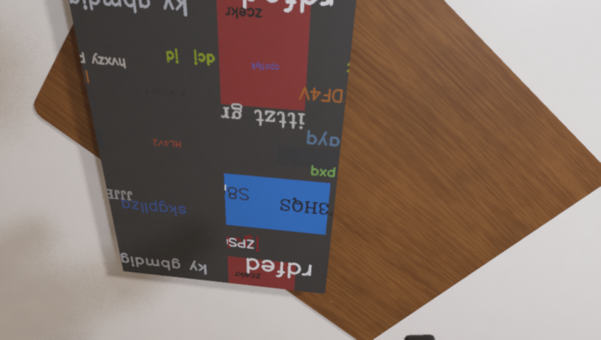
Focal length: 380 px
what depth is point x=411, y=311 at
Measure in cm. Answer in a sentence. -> The distance from the camera to point x=411, y=311 comes out to 31.3 cm.
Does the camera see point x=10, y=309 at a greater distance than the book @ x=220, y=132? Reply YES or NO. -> YES.
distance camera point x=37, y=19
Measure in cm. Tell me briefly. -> Along the camera's viewing axis, point x=37, y=19 is 24.1 cm out.
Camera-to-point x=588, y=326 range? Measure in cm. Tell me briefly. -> Looking through the camera, point x=588, y=326 is about 30.5 cm away.
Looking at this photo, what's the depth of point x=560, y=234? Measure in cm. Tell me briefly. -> The distance between the lens and point x=560, y=234 is 27.1 cm.
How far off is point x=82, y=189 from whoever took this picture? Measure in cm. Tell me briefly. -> Point x=82, y=189 is at a depth of 29.5 cm.
